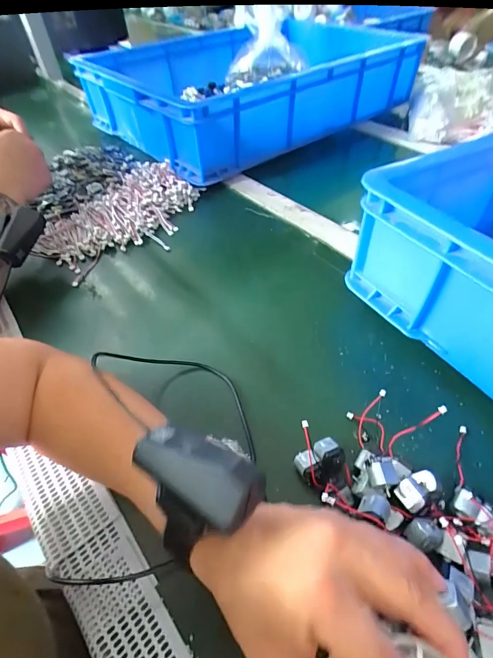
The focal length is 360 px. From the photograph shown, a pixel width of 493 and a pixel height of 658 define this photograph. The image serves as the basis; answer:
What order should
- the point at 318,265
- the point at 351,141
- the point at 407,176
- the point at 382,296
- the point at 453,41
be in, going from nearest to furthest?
the point at 407,176 < the point at 382,296 < the point at 318,265 < the point at 351,141 < the point at 453,41

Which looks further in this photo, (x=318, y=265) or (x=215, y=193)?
(x=215, y=193)

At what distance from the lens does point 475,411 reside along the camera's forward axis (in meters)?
0.313

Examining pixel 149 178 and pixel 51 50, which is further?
pixel 51 50

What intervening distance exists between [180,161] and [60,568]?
552mm

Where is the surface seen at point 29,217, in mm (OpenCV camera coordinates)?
(-268, -138, 440)

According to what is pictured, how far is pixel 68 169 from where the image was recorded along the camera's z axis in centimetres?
62.8

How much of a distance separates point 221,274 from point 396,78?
581mm

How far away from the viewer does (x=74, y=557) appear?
269 millimetres

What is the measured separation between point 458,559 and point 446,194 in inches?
12.85

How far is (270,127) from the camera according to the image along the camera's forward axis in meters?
0.590

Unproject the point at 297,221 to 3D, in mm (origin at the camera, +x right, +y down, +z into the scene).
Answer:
(74, -157, 522)

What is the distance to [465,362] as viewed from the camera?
12.28 inches

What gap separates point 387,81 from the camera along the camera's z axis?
2.282ft

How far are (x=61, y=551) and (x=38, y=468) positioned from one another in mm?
74

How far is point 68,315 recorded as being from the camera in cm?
49.3

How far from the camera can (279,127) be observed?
59.8 cm

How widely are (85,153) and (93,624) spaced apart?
2.324 feet

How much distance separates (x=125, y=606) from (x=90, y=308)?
0.335 m

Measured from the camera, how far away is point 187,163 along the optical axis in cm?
58.3

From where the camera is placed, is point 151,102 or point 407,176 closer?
point 407,176

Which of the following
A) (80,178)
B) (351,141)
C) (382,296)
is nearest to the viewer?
(382,296)

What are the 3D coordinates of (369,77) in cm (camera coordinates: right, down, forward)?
(22.6, -46.1, 65.4)
